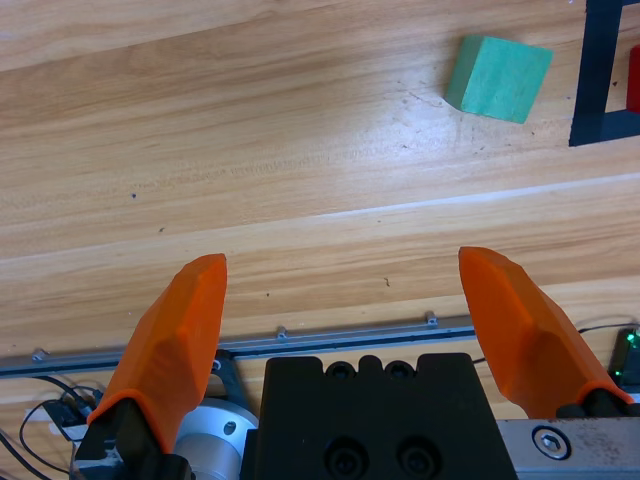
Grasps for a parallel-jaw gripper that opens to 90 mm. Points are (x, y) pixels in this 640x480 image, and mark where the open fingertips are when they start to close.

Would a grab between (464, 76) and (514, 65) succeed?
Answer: No

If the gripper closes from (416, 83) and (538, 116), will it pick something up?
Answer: Yes

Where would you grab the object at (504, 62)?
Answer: [[424, 98], [555, 59]]

